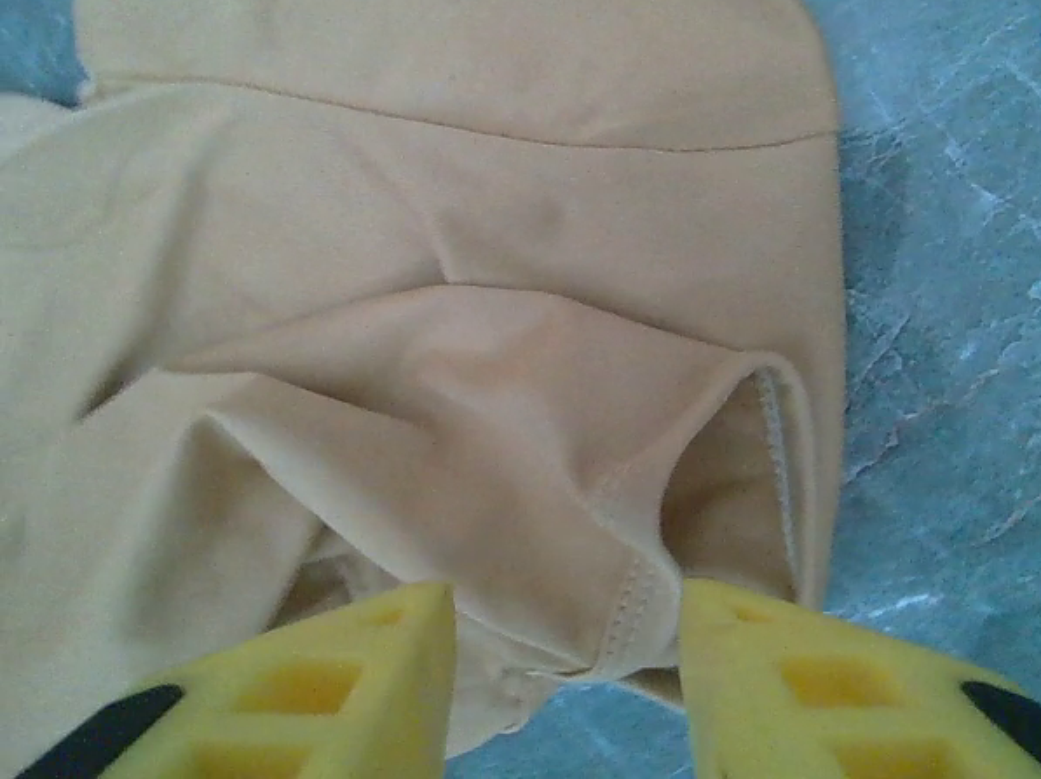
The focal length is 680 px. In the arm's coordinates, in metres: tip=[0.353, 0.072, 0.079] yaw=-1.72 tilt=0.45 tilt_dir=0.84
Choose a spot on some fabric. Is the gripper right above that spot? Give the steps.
Fabric: pixel (421, 260)
Spot straight below the gripper: (625, 527)
Gap right in the image ≈ -0.056 m
Gap up in the image ≈ 0.043 m
Image right, in the arm's axes = (cos(yaw), sin(yaw)) = (cos(-1.72), sin(-1.72)) = (-0.149, -0.989)
Image up, in the arm's axes = (-sin(yaw), cos(yaw)) = (0.989, -0.149)
Move = gap right * image right + gap up * image up = -0.056 * (-0.149, -0.989) + 0.043 * (0.989, -0.149) = (0.051, 0.049) m
New position = tip + move = (0.353, 0.072) + (0.051, 0.049) = (0.404, 0.121) m
Length of the move = sqrt(0.051^2 + 0.049^2) = 0.071 m
Lined up (within 0.02 m)? 0.071 >= 0.02, so no
